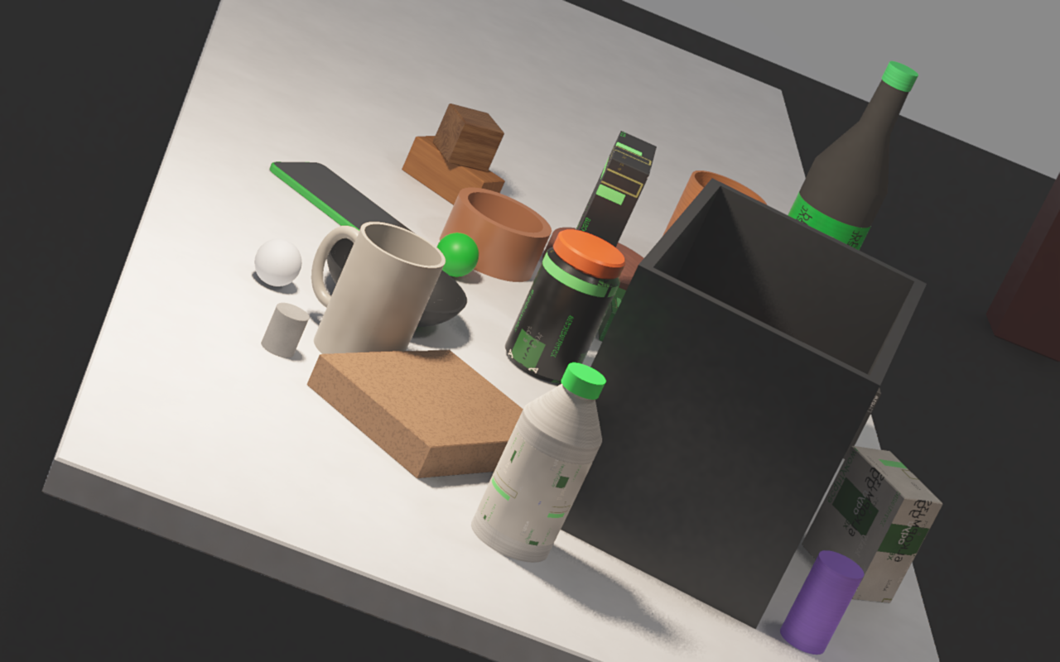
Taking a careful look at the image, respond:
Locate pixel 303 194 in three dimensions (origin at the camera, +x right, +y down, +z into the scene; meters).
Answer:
(-0.207, -0.125, 2.642)

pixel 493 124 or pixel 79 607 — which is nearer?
pixel 493 124

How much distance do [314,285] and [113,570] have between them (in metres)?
1.194

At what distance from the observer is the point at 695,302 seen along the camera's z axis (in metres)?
2.148

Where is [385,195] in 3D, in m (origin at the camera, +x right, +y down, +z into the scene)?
(-0.137, -0.128, 2.739)

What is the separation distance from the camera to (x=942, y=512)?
15.727ft

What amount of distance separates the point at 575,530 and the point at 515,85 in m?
1.108

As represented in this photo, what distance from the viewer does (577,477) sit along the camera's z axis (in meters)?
2.128

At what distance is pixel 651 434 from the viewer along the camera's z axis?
2.184 m

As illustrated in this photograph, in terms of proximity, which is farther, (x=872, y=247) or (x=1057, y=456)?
(x=872, y=247)

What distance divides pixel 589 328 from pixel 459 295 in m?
0.119

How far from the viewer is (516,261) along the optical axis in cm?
266.0

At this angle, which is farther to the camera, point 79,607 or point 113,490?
point 79,607

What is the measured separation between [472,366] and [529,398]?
0.056 metres

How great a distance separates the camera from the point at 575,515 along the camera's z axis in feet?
7.274

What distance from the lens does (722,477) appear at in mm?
2180

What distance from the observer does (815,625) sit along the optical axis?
7.208 ft
